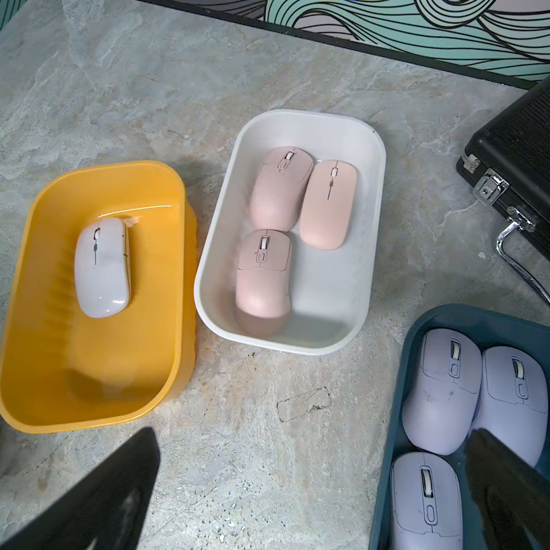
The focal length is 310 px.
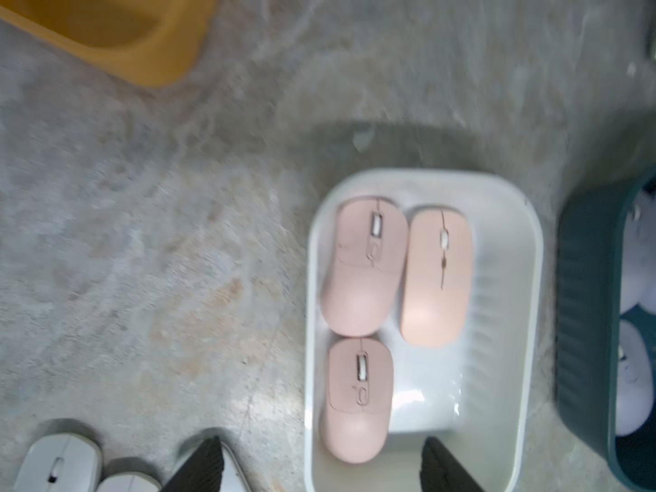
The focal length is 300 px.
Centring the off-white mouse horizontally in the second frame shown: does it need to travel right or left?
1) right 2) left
1)
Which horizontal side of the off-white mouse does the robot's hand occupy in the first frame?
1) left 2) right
2)
